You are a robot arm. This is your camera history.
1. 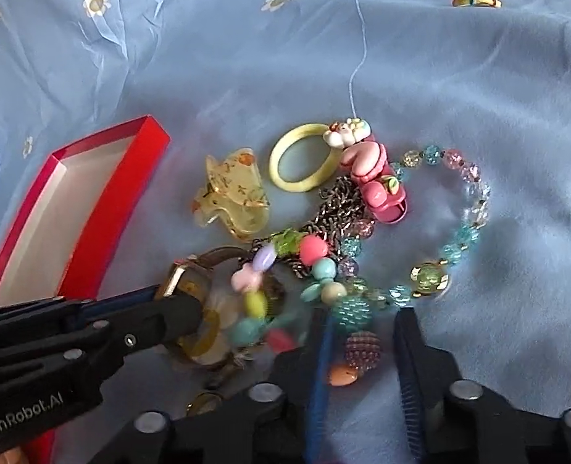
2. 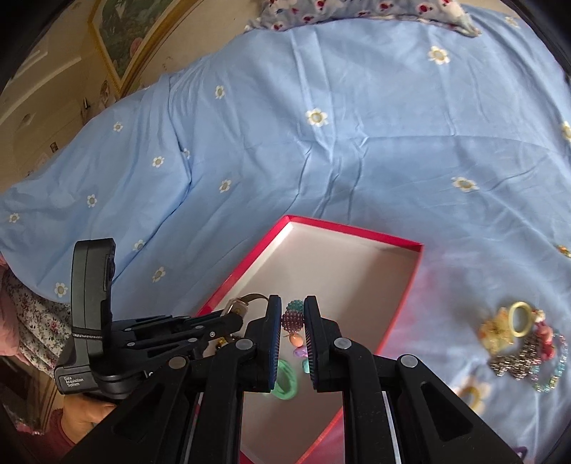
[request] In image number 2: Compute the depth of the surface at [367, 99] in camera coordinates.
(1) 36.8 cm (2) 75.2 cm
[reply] 1
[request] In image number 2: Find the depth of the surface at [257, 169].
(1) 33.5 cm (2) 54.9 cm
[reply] 2
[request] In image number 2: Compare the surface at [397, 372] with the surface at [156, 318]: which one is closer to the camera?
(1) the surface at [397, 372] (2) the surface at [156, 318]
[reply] 1
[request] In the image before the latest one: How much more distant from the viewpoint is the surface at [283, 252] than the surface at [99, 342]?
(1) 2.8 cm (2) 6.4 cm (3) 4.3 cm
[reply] 1
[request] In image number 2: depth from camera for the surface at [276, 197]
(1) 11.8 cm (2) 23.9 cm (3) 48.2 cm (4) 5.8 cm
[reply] 3
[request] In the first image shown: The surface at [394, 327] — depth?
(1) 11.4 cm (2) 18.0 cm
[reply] 1
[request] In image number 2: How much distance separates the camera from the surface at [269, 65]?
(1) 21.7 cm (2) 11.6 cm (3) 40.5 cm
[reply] 3
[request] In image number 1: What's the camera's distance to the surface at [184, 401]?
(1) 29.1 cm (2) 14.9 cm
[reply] 2
